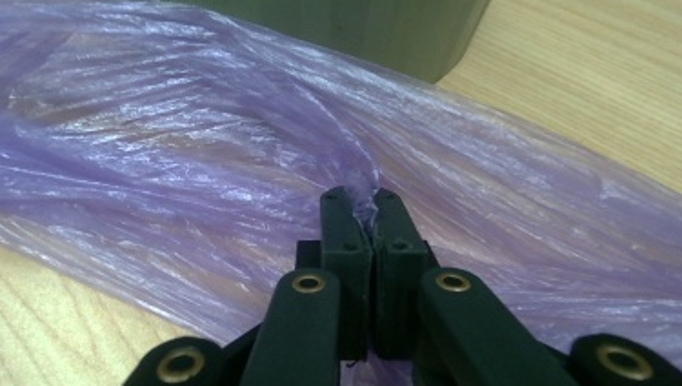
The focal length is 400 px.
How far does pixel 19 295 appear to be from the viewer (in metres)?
0.102

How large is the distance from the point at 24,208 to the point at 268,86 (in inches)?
2.93

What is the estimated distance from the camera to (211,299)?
8.6 cm

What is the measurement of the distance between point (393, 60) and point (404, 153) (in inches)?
1.11

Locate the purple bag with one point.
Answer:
(166, 152)

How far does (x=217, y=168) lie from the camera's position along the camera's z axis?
108 millimetres

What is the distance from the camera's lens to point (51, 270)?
4.12 inches

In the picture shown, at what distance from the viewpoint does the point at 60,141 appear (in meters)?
0.106

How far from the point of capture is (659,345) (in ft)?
0.283

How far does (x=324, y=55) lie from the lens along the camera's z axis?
0.403 ft

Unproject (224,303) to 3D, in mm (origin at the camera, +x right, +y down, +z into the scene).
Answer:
(-25, 24, 85)

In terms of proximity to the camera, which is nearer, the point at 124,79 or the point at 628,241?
the point at 628,241

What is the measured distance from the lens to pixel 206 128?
119 mm

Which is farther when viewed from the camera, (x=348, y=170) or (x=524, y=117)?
(x=524, y=117)

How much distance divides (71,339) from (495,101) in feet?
0.507

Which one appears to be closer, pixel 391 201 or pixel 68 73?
pixel 391 201

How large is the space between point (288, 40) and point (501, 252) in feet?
0.288

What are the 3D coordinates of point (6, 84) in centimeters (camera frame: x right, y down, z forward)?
(-10.7, -3.5, 12.0)
